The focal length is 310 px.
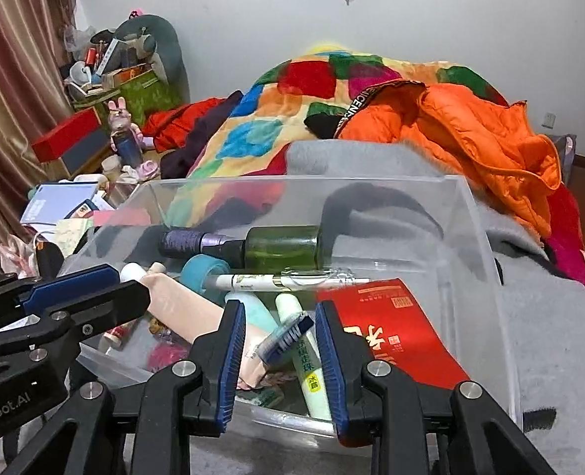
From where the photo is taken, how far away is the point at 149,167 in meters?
0.990

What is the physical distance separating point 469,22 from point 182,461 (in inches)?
69.78

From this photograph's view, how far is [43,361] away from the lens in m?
0.066

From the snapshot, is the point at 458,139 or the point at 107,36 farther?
the point at 107,36

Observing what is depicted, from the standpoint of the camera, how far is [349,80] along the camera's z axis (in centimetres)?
70.6

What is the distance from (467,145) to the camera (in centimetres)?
34.4

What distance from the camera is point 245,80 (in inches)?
64.80

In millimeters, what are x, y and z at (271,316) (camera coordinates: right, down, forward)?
(-14, 52, 199)

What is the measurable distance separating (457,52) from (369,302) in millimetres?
1661

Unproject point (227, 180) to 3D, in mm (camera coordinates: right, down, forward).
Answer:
(-48, -43, 225)

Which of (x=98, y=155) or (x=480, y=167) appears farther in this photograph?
(x=98, y=155)

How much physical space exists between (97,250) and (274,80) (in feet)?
2.270

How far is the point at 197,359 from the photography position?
8.4 centimetres

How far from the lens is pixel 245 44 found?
4.842 ft

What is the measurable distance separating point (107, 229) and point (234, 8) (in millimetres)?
1674

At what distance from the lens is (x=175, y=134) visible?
107.8 centimetres

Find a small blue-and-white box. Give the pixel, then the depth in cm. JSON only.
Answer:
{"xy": [288, 337], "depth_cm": 15.3}

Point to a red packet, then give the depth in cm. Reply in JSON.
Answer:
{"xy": [388, 328], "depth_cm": 14.1}
